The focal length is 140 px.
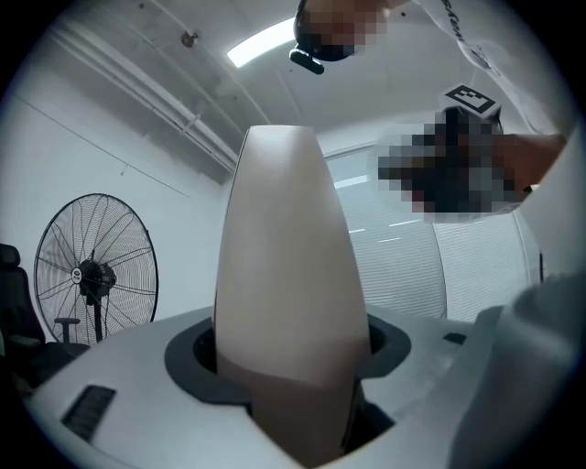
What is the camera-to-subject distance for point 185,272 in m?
1.404

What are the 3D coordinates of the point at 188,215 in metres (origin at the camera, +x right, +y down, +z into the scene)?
(-1.422, -0.237, 1.590)

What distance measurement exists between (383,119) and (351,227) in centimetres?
163.0

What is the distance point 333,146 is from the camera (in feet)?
4.930

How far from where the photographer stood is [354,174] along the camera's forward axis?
4.209ft

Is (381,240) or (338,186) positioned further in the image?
(338,186)

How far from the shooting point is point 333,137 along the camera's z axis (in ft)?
5.073

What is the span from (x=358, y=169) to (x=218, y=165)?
2352 mm

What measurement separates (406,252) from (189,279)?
2.265 metres

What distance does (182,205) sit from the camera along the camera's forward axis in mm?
1537

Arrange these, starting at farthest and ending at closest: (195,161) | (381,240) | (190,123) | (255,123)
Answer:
1. (255,123)
2. (195,161)
3. (190,123)
4. (381,240)

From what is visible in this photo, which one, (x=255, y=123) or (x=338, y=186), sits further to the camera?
(x=255, y=123)

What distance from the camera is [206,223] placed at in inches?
72.59

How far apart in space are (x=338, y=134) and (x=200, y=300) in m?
2.797

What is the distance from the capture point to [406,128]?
1.168m

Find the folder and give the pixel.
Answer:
[287, 266]

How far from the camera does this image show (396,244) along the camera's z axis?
3.113 feet

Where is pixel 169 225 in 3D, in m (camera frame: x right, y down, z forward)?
(-1.497, -0.091, 1.340)
